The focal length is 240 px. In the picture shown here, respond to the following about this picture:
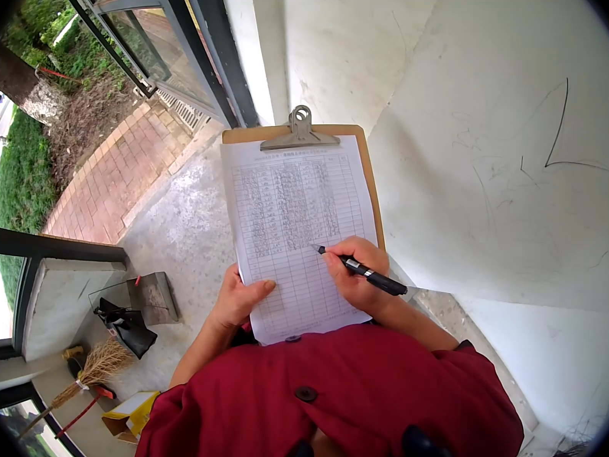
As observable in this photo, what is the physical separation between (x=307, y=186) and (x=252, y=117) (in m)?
1.382

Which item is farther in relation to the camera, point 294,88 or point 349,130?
point 294,88

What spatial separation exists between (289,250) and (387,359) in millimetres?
191

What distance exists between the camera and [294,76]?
0.954 meters

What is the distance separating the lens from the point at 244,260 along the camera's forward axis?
0.310 metres

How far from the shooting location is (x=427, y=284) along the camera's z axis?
1111 millimetres

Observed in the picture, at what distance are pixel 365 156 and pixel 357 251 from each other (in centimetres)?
17.1

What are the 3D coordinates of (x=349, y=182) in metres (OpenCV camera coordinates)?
(0.068, -0.070, 0.350)

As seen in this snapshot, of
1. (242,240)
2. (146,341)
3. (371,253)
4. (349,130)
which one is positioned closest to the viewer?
(371,253)

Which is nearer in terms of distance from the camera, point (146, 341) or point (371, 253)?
point (371, 253)

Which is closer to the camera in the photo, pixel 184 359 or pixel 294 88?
pixel 184 359

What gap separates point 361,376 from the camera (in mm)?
196

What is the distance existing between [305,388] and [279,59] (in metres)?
1.134

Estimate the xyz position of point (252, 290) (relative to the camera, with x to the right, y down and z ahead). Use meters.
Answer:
(-0.067, 0.081, 0.295)

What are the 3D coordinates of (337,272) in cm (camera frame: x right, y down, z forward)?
(4.0, 5.3, 28.1)

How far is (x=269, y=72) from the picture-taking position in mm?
894

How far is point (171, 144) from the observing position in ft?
7.788

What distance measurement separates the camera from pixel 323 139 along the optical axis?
339 millimetres

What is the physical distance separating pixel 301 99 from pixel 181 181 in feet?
3.357

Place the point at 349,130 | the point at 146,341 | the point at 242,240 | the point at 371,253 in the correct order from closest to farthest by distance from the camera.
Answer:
the point at 371,253 < the point at 242,240 < the point at 349,130 < the point at 146,341

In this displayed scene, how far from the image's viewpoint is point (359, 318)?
13.70 inches

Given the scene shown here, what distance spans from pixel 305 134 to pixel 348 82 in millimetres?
568

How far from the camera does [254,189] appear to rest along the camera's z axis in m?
0.317
